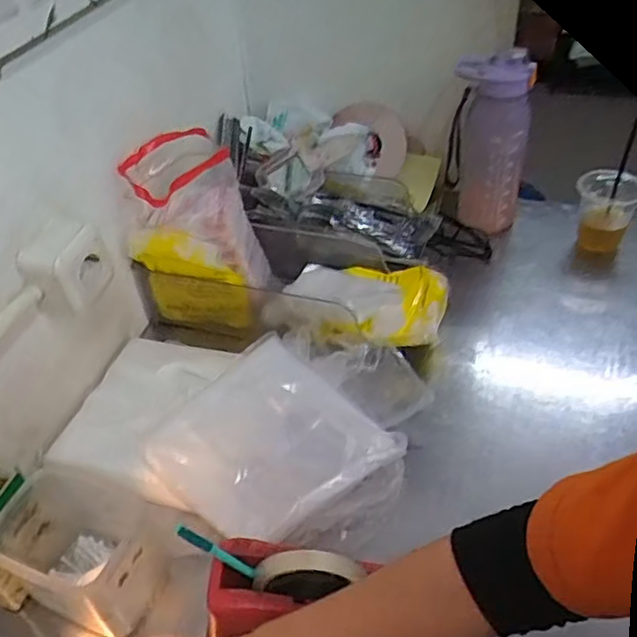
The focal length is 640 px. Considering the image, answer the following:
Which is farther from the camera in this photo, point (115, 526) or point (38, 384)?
point (38, 384)

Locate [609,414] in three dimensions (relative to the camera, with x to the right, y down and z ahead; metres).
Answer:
(0.330, 0.109, 0.731)

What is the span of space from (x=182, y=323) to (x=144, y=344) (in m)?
0.080

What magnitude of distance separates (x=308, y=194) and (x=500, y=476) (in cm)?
47.3

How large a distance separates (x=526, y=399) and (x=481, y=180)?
0.353 metres

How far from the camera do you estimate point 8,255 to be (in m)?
0.625

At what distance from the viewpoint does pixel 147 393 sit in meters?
0.763

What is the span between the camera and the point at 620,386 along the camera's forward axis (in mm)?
783

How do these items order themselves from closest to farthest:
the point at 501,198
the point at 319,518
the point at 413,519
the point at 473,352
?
1. the point at 319,518
2. the point at 413,519
3. the point at 473,352
4. the point at 501,198

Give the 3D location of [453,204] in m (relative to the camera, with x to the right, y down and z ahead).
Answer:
(0.213, -0.180, 1.017)

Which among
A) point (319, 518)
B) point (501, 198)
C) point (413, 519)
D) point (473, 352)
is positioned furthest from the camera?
point (501, 198)

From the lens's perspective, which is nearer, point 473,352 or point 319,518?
point 319,518

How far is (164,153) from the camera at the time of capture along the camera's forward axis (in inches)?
31.24

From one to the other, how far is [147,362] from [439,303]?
14.35 inches

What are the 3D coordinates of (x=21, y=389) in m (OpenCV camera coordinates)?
(-0.316, 0.075, 0.687)

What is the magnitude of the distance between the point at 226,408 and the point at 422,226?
0.389m

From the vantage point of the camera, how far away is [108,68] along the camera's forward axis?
0.863m

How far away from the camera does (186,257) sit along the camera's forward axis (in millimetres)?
750

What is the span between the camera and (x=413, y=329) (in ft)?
2.463

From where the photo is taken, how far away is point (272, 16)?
77.3cm

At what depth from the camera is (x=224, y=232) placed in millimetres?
800

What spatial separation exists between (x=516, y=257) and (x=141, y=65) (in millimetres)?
596

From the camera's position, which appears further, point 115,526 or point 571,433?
point 571,433
